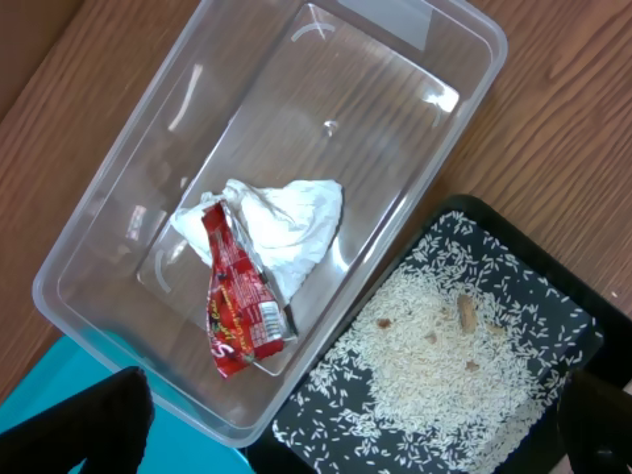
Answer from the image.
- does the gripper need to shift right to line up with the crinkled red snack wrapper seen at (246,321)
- no
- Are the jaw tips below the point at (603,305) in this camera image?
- Yes.
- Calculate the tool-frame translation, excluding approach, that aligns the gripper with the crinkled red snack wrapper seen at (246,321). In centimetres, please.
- The gripper should go 8.6 cm left and 13.4 cm down.
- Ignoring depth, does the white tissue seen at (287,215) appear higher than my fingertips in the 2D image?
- Yes.
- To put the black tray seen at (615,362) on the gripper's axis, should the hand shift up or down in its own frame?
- In the gripper frame, pointing straight at the black tray seen at (615,362) requires the gripper to move down.
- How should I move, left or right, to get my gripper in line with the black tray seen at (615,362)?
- That's right.
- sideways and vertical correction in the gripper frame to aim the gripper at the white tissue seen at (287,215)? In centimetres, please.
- Aligning the claw with the white tissue seen at (287,215) in the end effector's frame takes 5.5 cm left and 5.8 cm down.
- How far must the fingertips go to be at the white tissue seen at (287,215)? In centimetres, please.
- Around 26.4 cm, I'd say.
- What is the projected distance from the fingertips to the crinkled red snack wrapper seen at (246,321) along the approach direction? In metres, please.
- It's 0.210 m.
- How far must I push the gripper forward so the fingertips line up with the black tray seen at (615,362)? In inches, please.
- Around 7.2 in forward.
